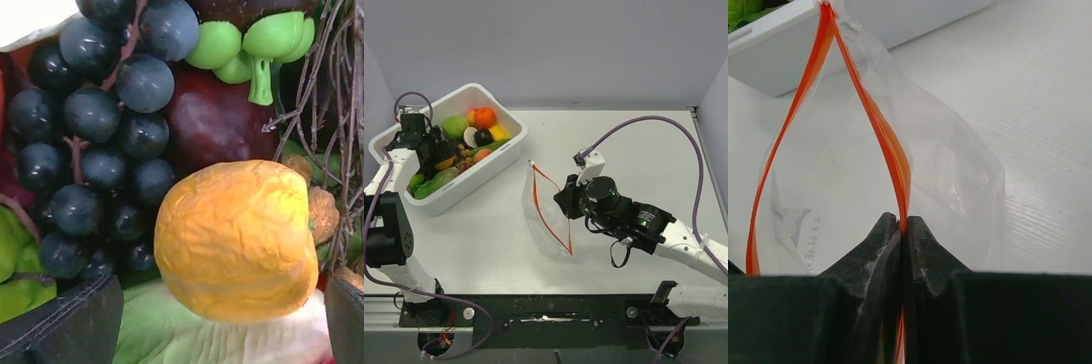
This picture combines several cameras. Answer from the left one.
To grasp the food at (236, 236), what opening width is needed? Answer: 5.3 centimeters
